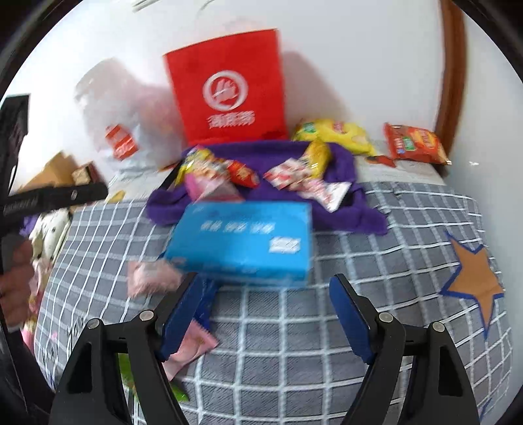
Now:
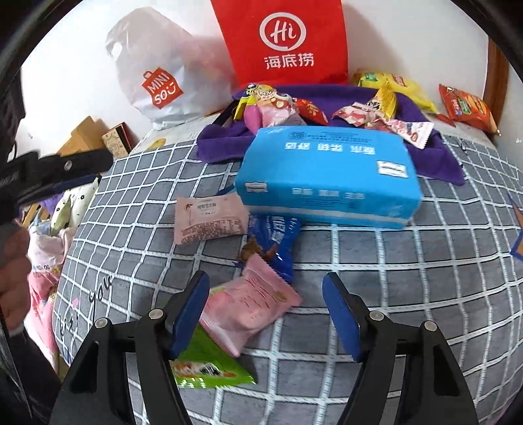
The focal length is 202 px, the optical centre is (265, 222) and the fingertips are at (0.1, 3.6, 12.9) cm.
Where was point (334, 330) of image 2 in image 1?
[240, 365]
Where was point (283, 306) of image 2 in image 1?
[203, 347]
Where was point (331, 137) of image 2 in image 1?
[240, 215]
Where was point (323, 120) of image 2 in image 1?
[252, 183]
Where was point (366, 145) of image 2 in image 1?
[268, 221]
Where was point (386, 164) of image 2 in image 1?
[280, 241]
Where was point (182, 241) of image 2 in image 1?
[133, 296]
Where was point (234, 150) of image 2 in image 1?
[172, 217]
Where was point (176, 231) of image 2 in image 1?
[129, 287]
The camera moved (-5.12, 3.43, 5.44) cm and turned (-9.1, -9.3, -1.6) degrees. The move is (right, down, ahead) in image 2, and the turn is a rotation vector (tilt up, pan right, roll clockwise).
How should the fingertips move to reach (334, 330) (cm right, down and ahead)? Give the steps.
Same point in image 1: (240, 365)
Lens distortion: too large to triangulate
Depth ≈ 12.8 cm
Right of the camera ≈ 5.1 cm
Down from the camera ≈ 8.0 cm
Offset = (right, down, depth) - fingertips = (5.1, 8.0, 12.8) - (0.1, 3.6, 12.9) = (5.0, 4.4, -0.1) cm
Between the fingers? no
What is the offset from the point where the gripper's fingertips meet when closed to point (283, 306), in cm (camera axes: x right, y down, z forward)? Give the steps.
Same point in image 1: (203, 347)
Lens distortion: too large to triangulate
Depth ≈ 14.3 cm
Right of the camera ≈ 1.4 cm
Down from the camera ≈ 6.4 cm
Offset = (right, down, depth) - fingertips = (1.4, 6.4, 14.3) - (0.1, 3.6, 12.9) = (1.3, 2.8, 1.4) cm
Between the fingers? no
